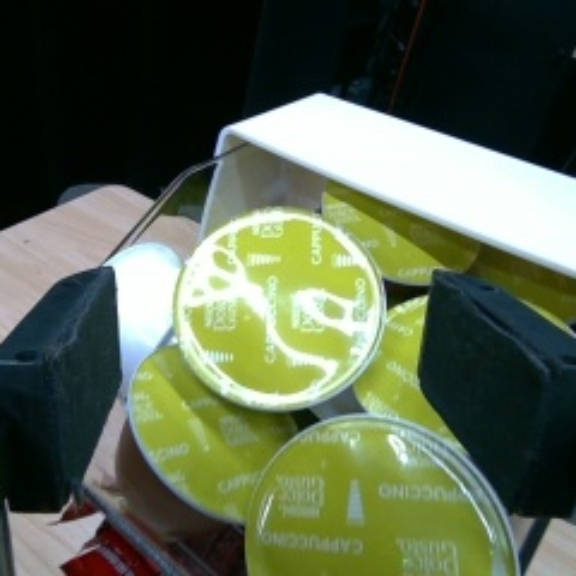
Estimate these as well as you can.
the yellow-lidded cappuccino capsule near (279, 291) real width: 5 centimetres
